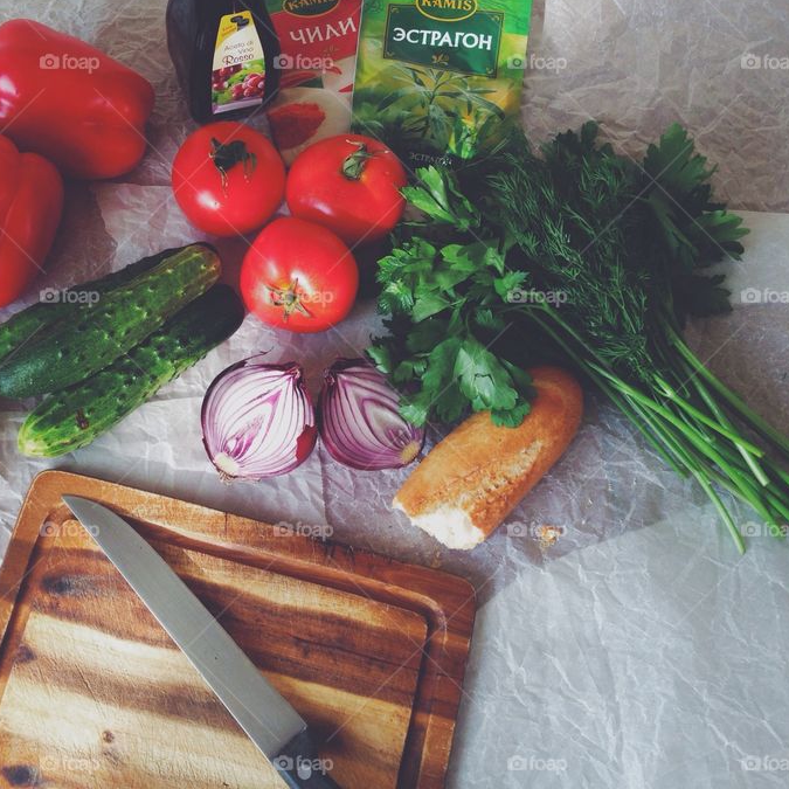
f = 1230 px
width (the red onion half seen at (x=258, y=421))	62 mm
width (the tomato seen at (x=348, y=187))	64 mm
